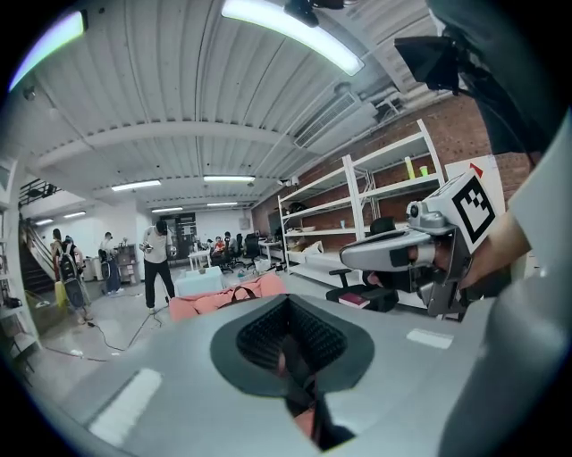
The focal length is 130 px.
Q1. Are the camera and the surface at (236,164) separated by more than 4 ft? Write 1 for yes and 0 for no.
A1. 1

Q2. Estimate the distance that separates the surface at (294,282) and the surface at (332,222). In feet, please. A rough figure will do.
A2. About 5 ft.

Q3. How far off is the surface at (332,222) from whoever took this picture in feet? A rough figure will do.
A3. About 9 ft.

